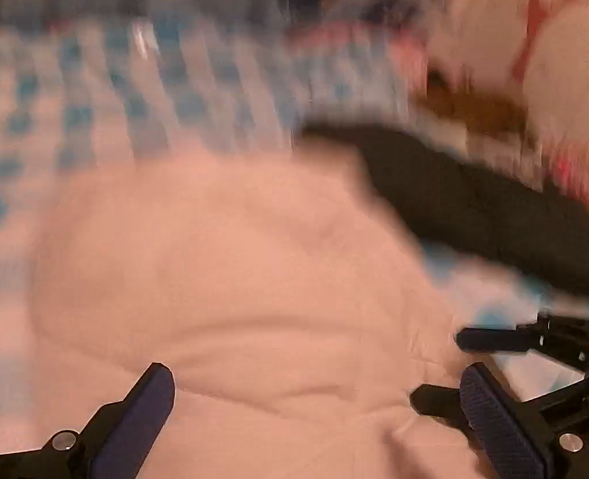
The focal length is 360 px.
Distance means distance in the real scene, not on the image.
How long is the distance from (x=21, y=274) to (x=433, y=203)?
478 mm

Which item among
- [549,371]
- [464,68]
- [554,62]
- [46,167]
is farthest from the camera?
[464,68]

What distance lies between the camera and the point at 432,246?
427mm

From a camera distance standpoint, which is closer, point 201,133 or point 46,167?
point 46,167

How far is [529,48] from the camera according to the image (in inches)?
42.10

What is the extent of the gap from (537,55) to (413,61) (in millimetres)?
559

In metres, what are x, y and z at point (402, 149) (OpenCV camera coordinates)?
(0.167, -0.143, 0.528)

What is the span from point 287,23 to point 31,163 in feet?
2.882

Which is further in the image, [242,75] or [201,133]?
[242,75]

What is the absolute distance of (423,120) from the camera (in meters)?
0.992

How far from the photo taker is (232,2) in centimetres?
86.8

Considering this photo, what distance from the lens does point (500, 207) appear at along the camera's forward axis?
467 mm

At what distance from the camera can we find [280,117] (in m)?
0.653

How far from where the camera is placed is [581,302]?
1.293 ft

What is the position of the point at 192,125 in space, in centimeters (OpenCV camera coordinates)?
(-16.7, -18.8, 54.8)

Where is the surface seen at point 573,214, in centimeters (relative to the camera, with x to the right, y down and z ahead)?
(47.9, -5.4, 47.6)

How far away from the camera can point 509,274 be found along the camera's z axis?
1.367 ft

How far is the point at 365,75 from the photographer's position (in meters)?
0.982

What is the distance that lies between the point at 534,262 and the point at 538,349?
23.1cm

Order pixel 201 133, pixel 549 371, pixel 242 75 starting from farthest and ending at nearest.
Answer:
pixel 242 75, pixel 201 133, pixel 549 371

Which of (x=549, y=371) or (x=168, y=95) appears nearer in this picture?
(x=549, y=371)

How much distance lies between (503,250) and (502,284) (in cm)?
4.7

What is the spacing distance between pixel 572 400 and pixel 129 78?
2.426 ft
